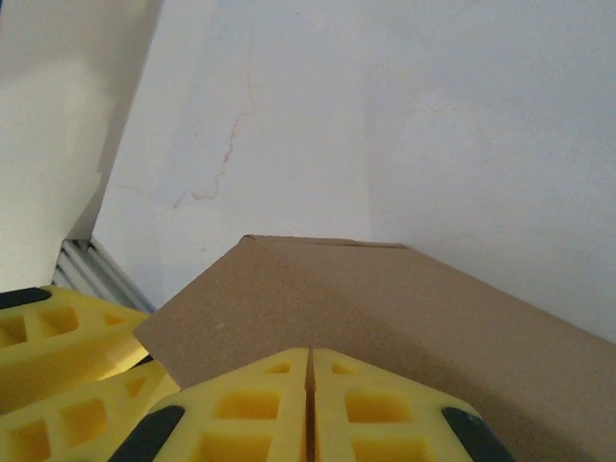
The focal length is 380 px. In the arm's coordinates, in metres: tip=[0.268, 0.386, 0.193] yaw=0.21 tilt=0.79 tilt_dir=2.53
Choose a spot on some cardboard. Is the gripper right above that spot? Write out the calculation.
Cardboard: at (381, 303)
Spot straight below the gripper: (346, 352)
Offset right in the image: about 0.002 m
Offset up in the image: about 0.012 m
Image right, in the arm's axes = (cos(yaw), sin(yaw)) = (cos(0.21), sin(0.21)) = (0.978, 0.208)
Image up, in the arm's axes = (-sin(yaw), cos(yaw)) = (-0.208, 0.978)
Move = offset right * image right + offset up * image up = 0.002 * (0.978, 0.208) + 0.012 * (-0.208, 0.978) = (-0.001, 0.012) m
Target = tip + move = (0.268, 0.386) + (-0.001, 0.012) = (0.267, 0.398) m
Length of the move = sqrt((-0.001)^2 + 0.012^2) = 0.012 m
Lined up (within 0.02 m)? 0.012 < 0.02, so yes
